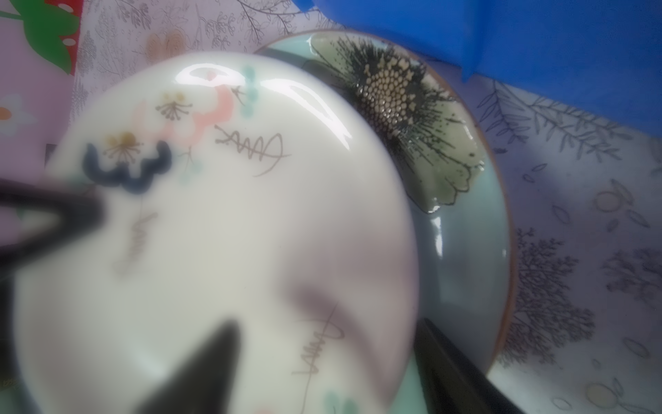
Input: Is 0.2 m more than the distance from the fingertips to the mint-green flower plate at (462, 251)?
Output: Yep
